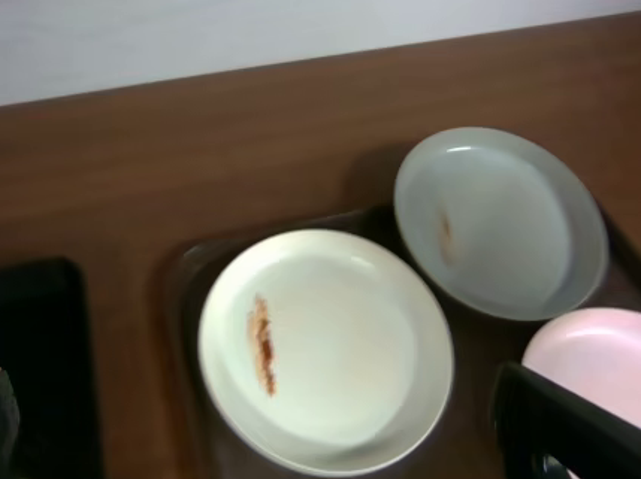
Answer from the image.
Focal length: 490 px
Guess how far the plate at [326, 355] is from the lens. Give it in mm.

373 millimetres.

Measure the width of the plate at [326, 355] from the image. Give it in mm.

186 millimetres.

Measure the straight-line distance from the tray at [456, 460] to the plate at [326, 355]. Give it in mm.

114 millimetres.

